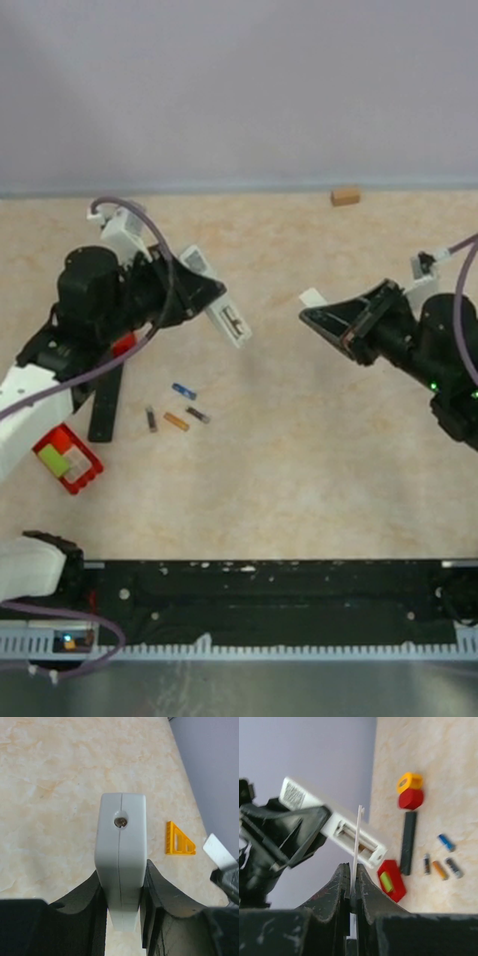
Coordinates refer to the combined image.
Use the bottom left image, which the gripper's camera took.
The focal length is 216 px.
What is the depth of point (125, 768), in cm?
54.6
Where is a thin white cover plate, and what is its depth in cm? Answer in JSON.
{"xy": [218, 851], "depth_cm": 22.1}
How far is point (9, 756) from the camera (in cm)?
35.1
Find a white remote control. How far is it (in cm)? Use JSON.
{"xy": [122, 841], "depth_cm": 8.4}
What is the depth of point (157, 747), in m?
0.68
